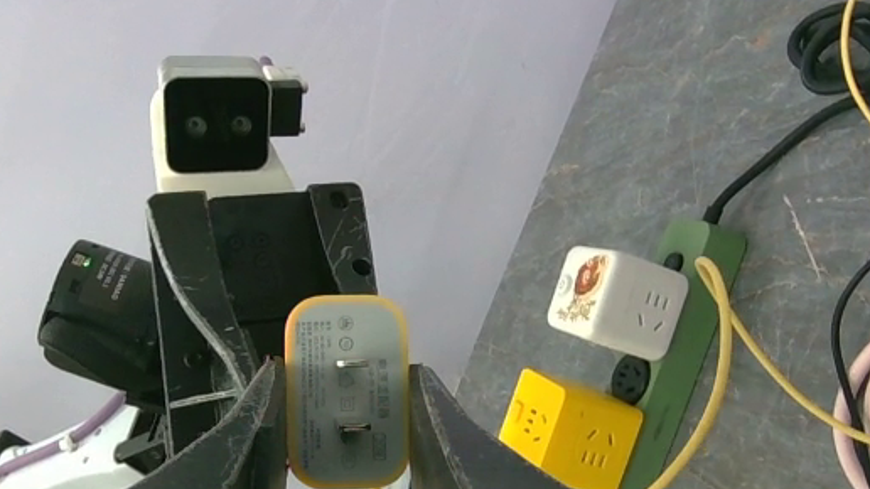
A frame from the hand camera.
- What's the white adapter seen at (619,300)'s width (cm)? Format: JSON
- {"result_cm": 7.5}
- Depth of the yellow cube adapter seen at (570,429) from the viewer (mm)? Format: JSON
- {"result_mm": 399}
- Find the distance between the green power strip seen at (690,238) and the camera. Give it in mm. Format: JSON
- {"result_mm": 421}
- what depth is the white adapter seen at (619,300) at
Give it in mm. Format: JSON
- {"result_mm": 392}
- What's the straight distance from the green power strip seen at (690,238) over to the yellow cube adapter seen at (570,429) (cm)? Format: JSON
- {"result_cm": 14.6}
